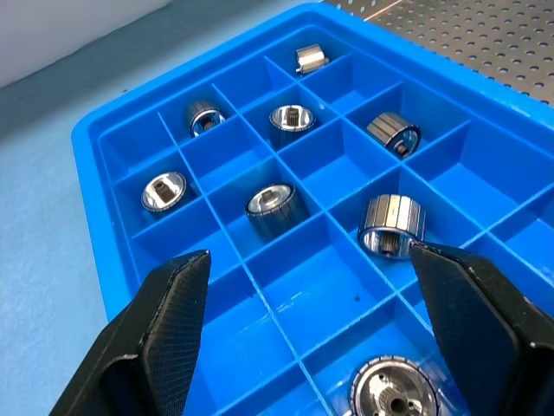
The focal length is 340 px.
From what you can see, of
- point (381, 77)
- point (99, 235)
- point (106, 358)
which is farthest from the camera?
point (381, 77)

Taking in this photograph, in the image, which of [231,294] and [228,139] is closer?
[231,294]

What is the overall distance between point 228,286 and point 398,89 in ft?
0.545

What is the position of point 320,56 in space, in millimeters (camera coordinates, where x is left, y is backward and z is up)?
(-34, -263, 120)

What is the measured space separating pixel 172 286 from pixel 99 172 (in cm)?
17.2

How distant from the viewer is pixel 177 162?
0.242 m

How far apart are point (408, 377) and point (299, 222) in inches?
3.98

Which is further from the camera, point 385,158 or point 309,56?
point 309,56

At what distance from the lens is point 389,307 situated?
0.158 metres

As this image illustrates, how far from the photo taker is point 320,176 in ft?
0.798

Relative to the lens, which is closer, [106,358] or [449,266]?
[106,358]

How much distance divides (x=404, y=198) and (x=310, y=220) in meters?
0.054

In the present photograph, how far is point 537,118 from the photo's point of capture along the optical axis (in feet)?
0.519

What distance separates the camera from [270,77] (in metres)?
0.283

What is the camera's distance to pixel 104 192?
0.661 feet

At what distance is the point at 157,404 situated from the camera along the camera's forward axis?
0.210ft

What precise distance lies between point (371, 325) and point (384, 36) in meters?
0.185

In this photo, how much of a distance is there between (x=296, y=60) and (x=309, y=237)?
161 millimetres

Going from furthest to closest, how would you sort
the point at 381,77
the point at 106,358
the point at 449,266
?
the point at 381,77
the point at 449,266
the point at 106,358

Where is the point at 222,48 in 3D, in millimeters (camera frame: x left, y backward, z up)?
(43, -264, 126)

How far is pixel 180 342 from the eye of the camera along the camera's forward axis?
0.249 feet

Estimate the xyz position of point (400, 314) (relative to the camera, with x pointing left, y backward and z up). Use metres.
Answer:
(-0.058, -0.160, -0.049)

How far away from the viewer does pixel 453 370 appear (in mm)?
81
